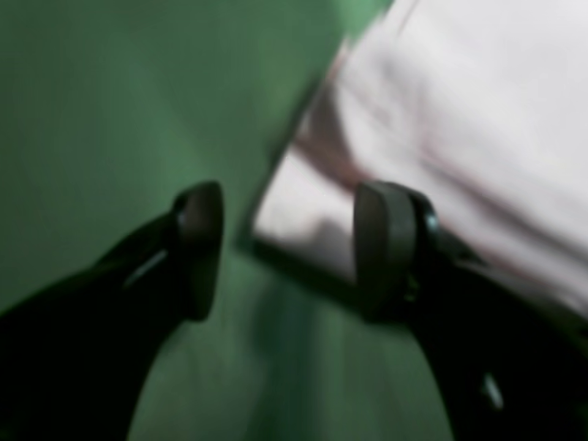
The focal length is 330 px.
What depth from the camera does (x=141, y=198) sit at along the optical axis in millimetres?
131

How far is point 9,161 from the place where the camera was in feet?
0.407

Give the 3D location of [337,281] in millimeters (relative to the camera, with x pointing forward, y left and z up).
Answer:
(140, -18, -26)

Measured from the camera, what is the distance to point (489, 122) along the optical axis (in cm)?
17.0

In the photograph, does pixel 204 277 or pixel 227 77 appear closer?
pixel 204 277

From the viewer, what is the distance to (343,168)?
0.492 feet

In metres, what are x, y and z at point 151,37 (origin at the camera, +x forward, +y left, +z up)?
(0.143, 0.061, 0.079)

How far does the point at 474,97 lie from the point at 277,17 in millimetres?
106

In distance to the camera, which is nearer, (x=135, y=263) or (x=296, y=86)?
(x=135, y=263)

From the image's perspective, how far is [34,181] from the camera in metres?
0.125

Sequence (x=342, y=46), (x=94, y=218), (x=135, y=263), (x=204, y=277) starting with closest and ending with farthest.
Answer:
(x=135, y=263), (x=204, y=277), (x=94, y=218), (x=342, y=46)

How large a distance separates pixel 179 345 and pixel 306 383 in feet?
0.169

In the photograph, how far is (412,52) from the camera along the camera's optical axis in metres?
0.168

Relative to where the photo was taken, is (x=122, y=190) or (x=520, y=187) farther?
(x=520, y=187)

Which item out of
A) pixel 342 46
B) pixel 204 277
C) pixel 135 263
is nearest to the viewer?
pixel 135 263

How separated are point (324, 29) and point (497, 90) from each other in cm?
9.6

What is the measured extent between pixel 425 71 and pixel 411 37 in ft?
0.065

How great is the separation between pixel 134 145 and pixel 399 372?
14.4 cm

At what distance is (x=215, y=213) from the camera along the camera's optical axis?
0.106m

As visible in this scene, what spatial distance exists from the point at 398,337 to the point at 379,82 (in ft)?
0.386

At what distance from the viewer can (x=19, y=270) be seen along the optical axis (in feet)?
0.389

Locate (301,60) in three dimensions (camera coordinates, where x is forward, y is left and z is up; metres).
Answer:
(0.155, -0.004, 0.074)

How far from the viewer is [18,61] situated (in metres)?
0.131
